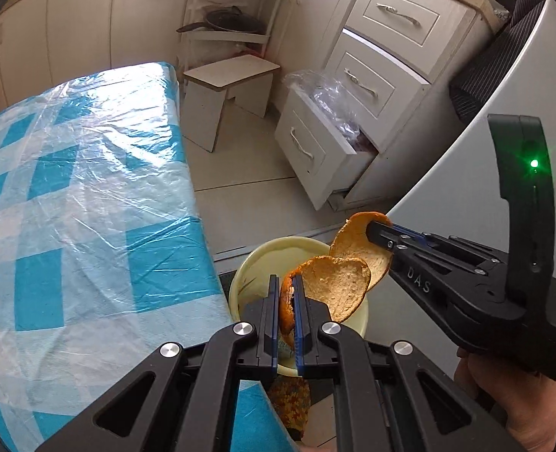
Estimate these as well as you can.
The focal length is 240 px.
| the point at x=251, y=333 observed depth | 75 mm. |
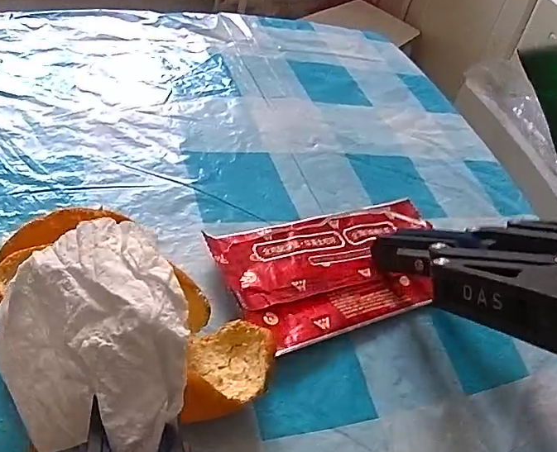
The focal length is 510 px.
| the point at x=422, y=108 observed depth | 416 mm. |
